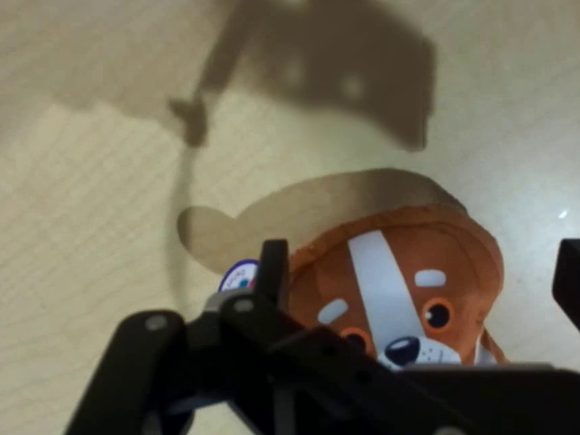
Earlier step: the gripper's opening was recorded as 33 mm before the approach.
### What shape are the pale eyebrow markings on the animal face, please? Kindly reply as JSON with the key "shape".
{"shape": "rounded rectangle"}

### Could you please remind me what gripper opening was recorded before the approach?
It was 33 mm.

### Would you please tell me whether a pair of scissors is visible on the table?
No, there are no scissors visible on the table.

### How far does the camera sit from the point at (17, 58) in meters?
0.224

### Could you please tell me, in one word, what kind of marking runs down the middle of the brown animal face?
Stripe

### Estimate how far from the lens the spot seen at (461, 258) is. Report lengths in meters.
0.194

